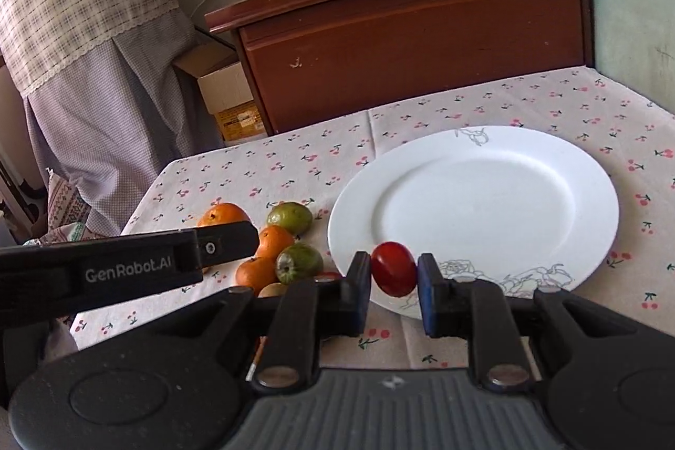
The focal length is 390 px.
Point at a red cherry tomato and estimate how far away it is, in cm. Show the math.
Location: (393, 263)
Edge pixels: (388, 242), (399, 297)
Apparent size = √((399 − 388)² + (297 − 242)²) = 56 px
Actual size ≈ 2.0 cm
Distance from the camera = focal length × actual size ÷ apparent size = 390 × 2.0 ÷ 56 = 13.9 cm
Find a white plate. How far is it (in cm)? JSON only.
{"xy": [516, 209], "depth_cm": 26.6}
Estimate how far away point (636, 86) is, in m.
0.378
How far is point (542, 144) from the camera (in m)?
0.309
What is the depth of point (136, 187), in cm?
52.7
